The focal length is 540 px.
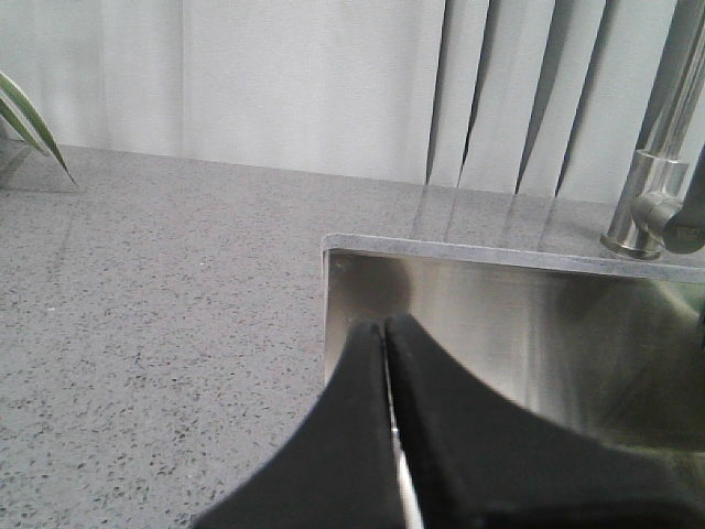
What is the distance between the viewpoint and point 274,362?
0.921ft

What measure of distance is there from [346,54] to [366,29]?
0.031 metres

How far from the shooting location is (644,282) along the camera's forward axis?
1.590 ft

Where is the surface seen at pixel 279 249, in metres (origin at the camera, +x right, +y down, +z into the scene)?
(-0.046, 0.007, 0.403)

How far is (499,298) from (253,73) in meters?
0.332

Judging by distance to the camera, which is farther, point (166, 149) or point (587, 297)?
point (166, 149)

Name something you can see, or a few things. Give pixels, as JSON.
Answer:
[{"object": "sink", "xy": [463, 332]}]

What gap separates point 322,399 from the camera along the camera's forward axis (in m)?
0.082

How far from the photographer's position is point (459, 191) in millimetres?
596

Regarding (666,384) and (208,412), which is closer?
(208,412)

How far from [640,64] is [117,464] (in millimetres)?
592

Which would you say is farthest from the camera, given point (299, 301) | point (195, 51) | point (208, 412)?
point (195, 51)

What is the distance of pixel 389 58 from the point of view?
56.6cm

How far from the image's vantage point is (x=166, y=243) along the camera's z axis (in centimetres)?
39.2

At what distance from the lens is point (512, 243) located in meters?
0.484

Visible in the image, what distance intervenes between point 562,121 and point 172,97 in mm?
412

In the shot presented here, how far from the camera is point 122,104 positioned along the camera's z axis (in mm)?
564

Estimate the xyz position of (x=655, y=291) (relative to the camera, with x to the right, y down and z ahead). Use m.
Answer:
(0.282, 0.046, 0.491)
